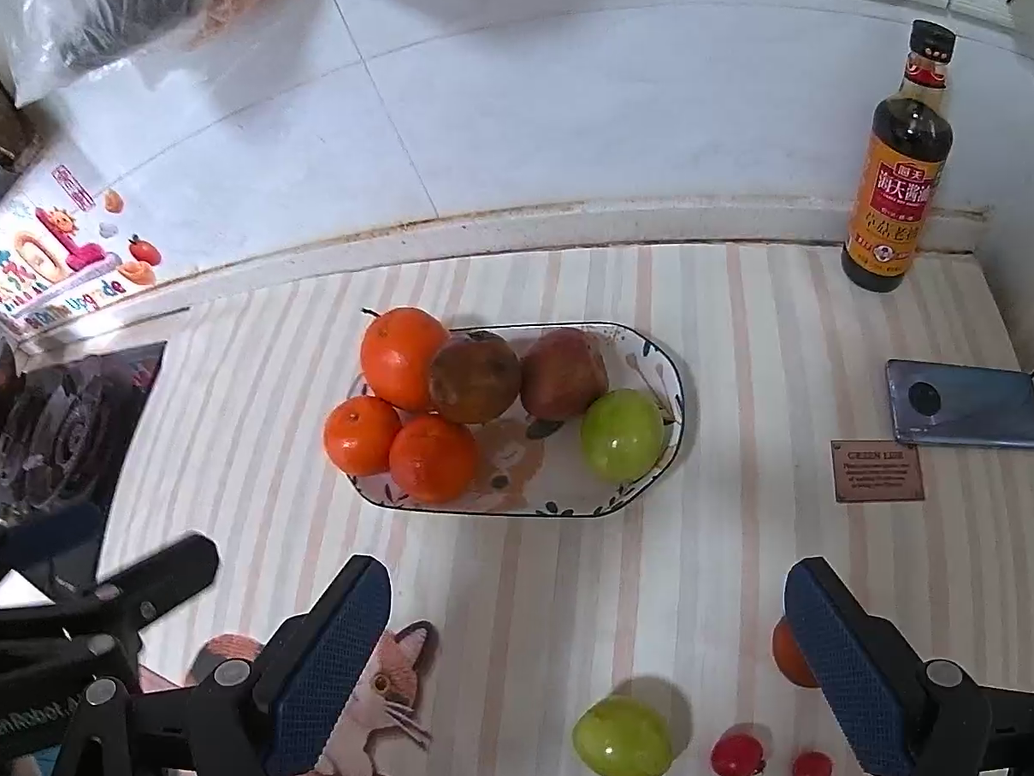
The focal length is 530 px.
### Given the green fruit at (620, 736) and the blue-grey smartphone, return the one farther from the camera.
the blue-grey smartphone

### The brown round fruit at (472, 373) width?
6.3 centimetres

